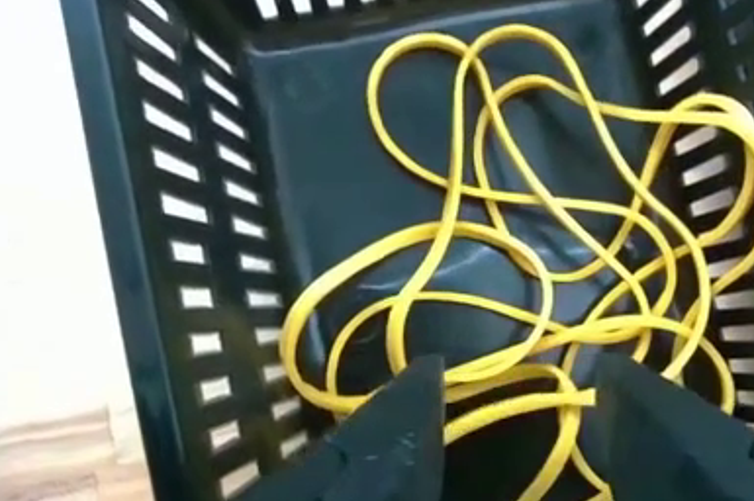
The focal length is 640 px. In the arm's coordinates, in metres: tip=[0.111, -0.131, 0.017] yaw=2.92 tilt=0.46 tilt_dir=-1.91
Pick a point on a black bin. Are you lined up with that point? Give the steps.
Black bin: pixel (527, 18)
Where the gripper would land: (517, 382)
Gap right in the image ≈ 0.003 m
Gap up in the image ≈ 0.081 m
Image right, in the arm's axes = (cos(yaw), sin(yaw)) = (cos(2.92), sin(2.92)) = (-0.976, 0.220)
Image up, in the arm's axes = (-sin(yaw), cos(yaw)) = (-0.220, -0.976)
Move = gap right × image right + gap up × image up = 0.003 × (-0.976, 0.220) + 0.081 × (-0.220, -0.976) = (-0.021, -0.078) m
Goal = tip + move = (0.111, -0.131) + (-0.021, -0.078) = (0.090, -0.209) m
Length of the move = √((-0.021)² + (-0.078)²) = 0.081 m
Lined up (within 0.02 m)? 0.081 ≥ 0.02, so no
